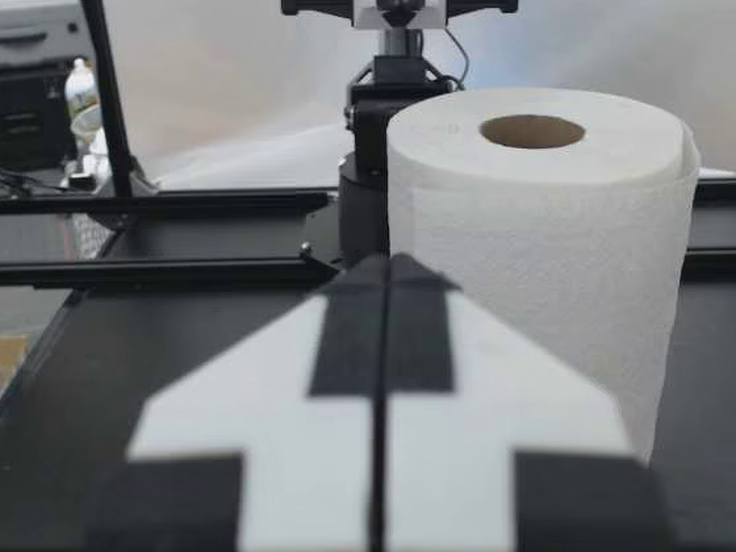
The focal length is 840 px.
Q1. depth of the point at (3, 274)
(Unit: mm)
A1. 836

Q2. What's farther from the viewpoint: the point at (665, 437) or the paper towel roll seen at (538, 243)?
A2. point at (665, 437)

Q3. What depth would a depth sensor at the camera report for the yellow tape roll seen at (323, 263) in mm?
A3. no yellow tape roll in view

Q4. What's the difference between how far the point at (79, 373) is and how far the point at (552, 159) is from the camera in mm?
A4. 347

